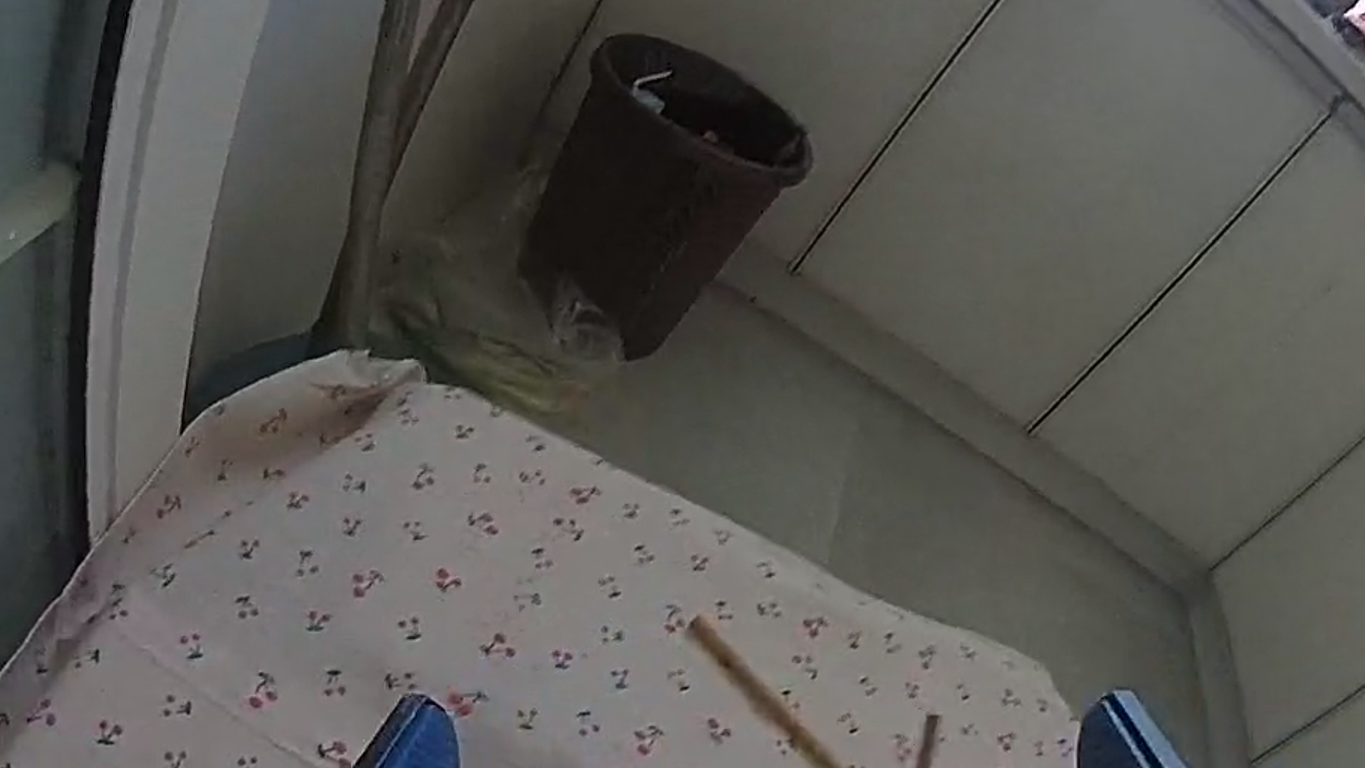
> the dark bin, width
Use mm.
Maybe 211 mm.
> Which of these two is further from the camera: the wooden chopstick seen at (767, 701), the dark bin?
Looks like the dark bin.
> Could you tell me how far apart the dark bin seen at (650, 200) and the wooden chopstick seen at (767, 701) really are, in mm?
It comes to 569 mm.
